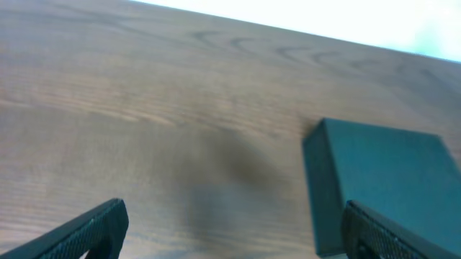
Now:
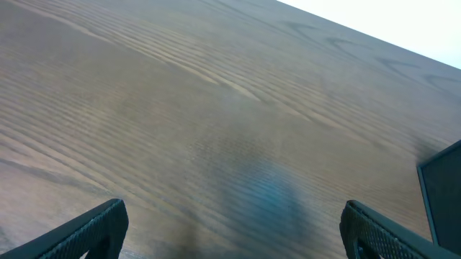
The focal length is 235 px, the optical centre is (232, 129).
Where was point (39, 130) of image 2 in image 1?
out of view
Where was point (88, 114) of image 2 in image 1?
[33, 182]
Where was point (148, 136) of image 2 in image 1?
[89, 186]
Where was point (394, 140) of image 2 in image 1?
[285, 126]
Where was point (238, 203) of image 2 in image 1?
[169, 215]
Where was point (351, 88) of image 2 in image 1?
[251, 88]
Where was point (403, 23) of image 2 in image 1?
[291, 11]
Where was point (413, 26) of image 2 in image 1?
[299, 13]
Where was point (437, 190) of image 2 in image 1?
[308, 162]
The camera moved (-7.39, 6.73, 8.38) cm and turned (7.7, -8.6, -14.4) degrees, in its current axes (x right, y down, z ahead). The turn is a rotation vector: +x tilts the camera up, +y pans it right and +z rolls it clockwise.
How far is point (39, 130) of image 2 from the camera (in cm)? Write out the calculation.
In image 1: out of view, so can't triangulate
Estimated depth ≈ 22.3 cm
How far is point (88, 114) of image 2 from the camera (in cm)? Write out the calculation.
In image 1: (33, 182)
Lens distortion: small
With the camera's turn undone = (33, 182) rotated by (-7.7, 8.6, 14.4) degrees = (73, 165)
Parallax in y = 165 - 114 = 51 px
Pixels from centre = 165 - 129 = 36 px
Depth = (focal length · move down - pixels from centre · move ahead) / parallax = (235 · 6.73 - 36 · 8.38) / 51 = (1581.55 - 301.68) / 51 = 1279.87 / 51 = 25.1 cm
